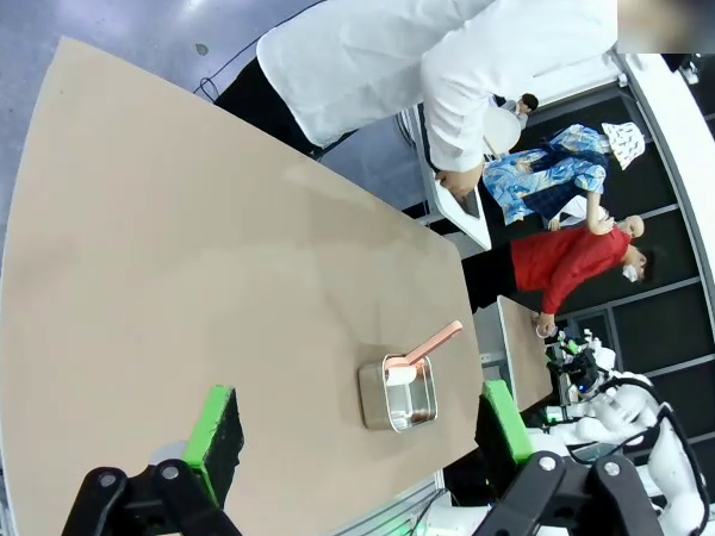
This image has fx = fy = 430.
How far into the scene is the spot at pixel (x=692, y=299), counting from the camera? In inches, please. Approx. 145.8 inches
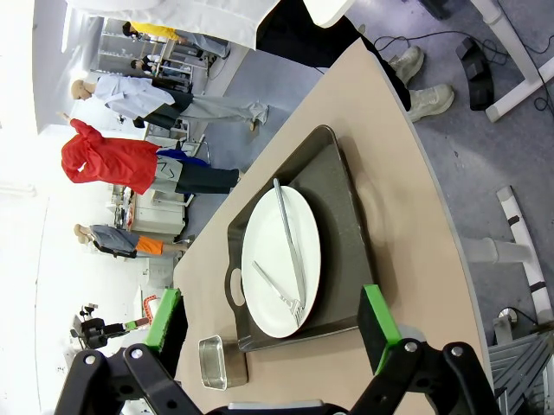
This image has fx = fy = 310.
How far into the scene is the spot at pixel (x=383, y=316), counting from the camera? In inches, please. Approx. 4.3 inches
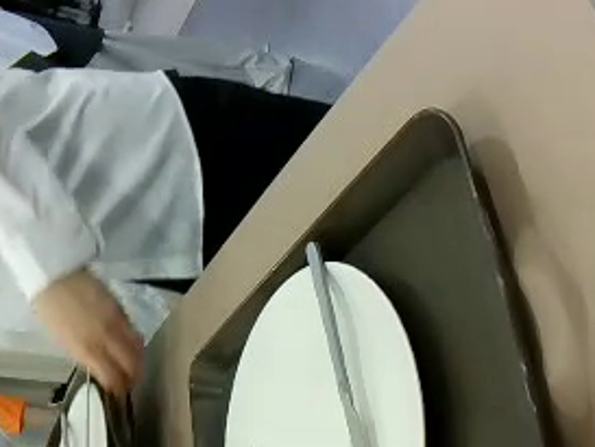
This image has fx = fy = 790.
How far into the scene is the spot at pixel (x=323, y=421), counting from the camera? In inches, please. Approx. 20.7 inches
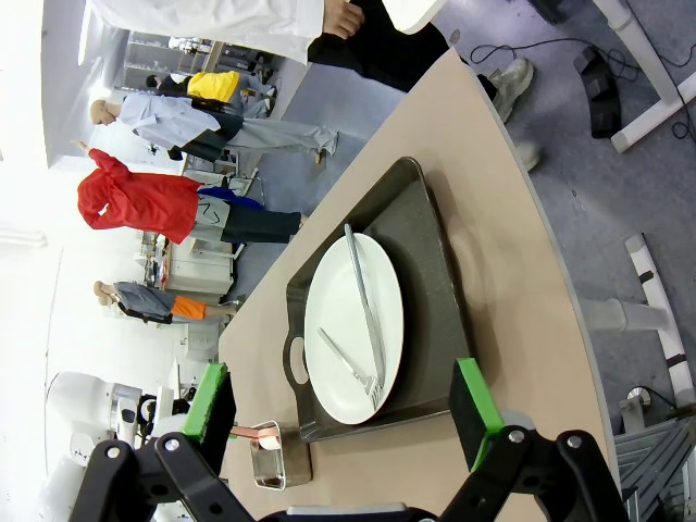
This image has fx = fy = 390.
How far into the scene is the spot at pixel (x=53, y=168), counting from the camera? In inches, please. Approx. 156.7 inches
